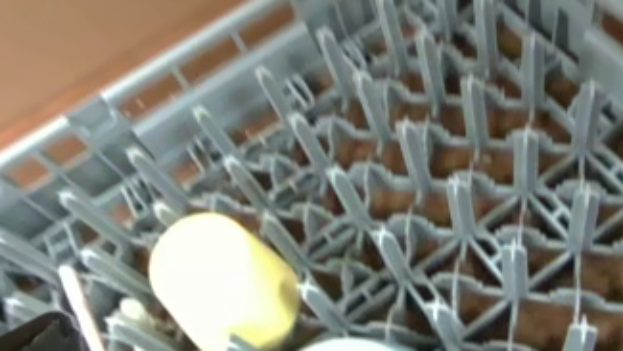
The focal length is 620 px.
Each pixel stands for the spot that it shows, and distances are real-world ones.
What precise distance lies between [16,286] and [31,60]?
208 mm

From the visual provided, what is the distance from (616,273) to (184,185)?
1.070 feet

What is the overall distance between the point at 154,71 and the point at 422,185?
0.214 meters

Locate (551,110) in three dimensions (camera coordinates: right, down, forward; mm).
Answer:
(182, -49, 454)

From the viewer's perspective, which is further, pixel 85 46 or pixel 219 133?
pixel 85 46

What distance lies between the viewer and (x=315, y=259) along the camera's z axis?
17.71 inches

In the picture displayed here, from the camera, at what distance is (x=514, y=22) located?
500 millimetres

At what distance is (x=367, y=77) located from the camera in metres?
0.418

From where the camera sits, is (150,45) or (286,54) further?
(150,45)

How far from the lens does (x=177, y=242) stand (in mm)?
366

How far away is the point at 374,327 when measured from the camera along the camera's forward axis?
15.87 inches

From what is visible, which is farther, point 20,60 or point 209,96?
point 20,60

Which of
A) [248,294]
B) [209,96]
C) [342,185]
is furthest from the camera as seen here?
[209,96]

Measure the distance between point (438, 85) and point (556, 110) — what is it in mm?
91

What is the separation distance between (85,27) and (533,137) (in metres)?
0.431

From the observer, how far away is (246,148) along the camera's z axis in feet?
1.679

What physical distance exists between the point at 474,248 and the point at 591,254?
79 millimetres

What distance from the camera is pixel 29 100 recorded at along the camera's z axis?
62.3cm

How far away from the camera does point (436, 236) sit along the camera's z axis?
0.435 metres

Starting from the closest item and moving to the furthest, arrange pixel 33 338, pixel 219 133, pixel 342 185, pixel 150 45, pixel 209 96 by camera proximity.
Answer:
pixel 33 338, pixel 342 185, pixel 219 133, pixel 209 96, pixel 150 45

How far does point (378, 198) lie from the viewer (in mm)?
472

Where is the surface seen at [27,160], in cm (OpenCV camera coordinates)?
(-20.4, -1.3, 47.4)

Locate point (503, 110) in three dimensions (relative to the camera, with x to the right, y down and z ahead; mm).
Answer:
(152, -52, 477)
